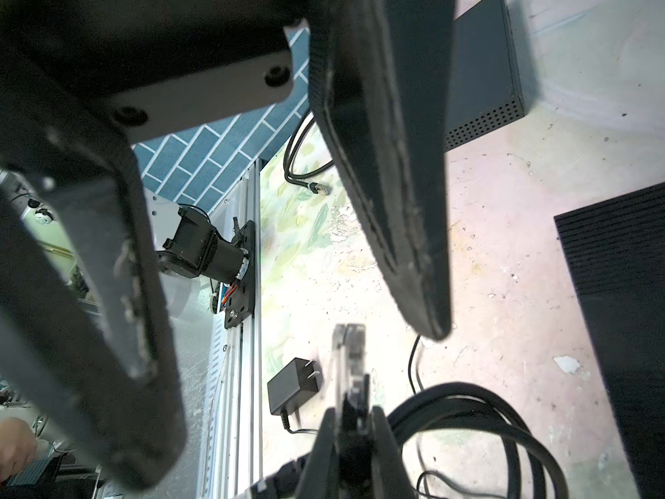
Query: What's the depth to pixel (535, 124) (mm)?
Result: 236 mm
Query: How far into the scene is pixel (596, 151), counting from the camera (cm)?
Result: 19.4 cm
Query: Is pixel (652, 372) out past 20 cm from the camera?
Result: No
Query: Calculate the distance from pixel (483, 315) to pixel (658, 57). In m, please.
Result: 0.213 m
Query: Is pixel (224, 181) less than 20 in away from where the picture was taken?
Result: No
